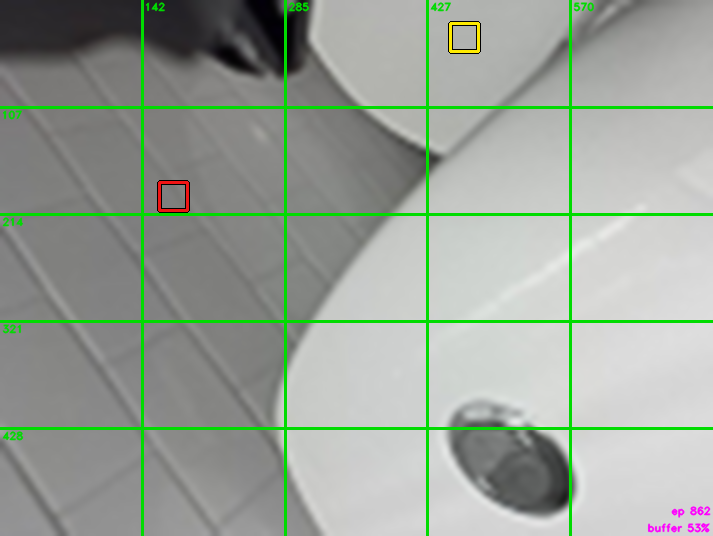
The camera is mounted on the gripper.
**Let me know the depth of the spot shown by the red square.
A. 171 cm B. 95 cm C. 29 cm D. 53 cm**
D.

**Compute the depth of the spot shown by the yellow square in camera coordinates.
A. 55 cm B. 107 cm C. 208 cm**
A.

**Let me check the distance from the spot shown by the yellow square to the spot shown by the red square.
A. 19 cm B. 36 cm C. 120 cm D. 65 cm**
B.

